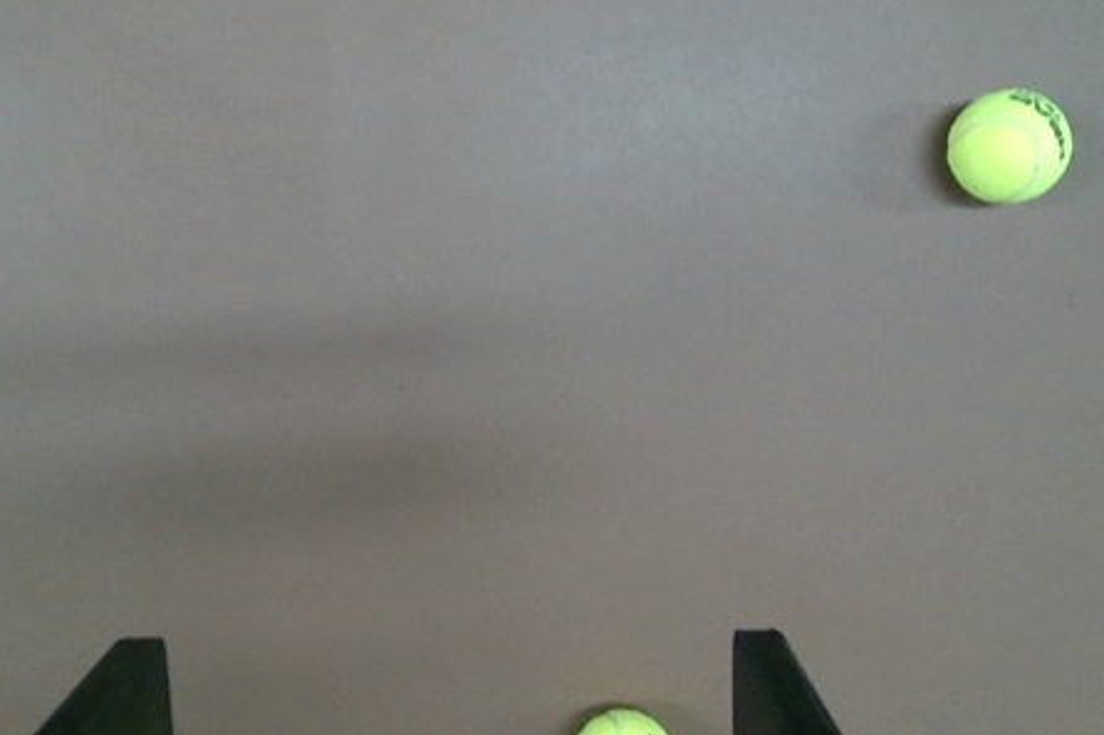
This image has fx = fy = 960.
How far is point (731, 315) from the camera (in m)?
0.615
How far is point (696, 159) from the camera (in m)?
0.603
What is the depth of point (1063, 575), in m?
0.634
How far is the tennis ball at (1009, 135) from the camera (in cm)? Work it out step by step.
Real size ≈ 6.5 cm
Endpoints: (1009, 90), (1009, 201)
Size in pixels = 201 − 90 = 111 px
Distance from the camera = focal length × real size ÷ size in pixels = 960 × 6.5 ÷ 111 = 56.2 cm
